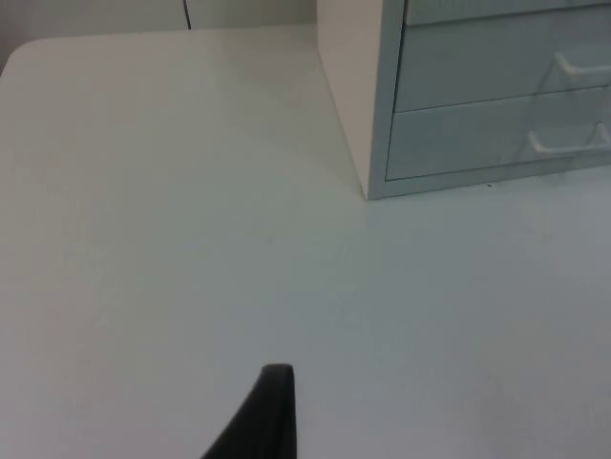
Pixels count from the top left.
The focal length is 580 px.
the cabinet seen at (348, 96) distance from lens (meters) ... 0.55
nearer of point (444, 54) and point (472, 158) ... point (444, 54)
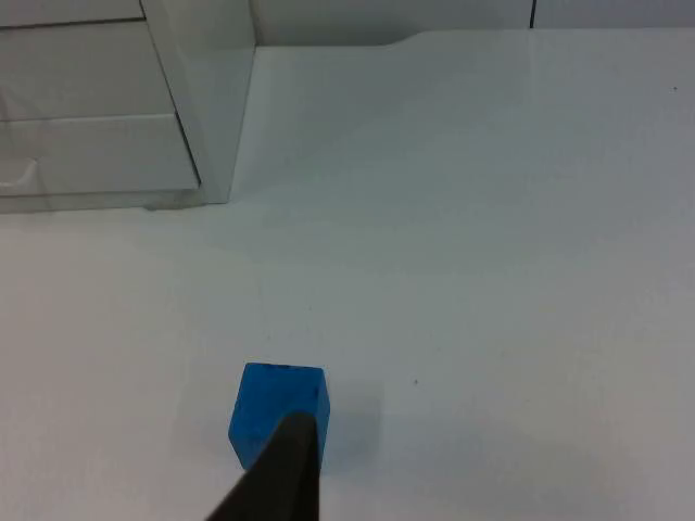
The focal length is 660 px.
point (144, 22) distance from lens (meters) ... 0.44
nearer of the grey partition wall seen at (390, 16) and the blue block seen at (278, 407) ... blue block
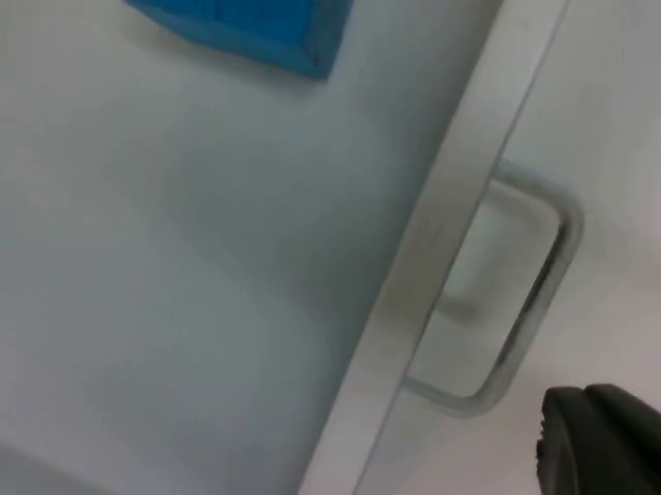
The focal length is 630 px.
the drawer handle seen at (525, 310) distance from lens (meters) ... 0.20
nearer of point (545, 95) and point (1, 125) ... point (545, 95)
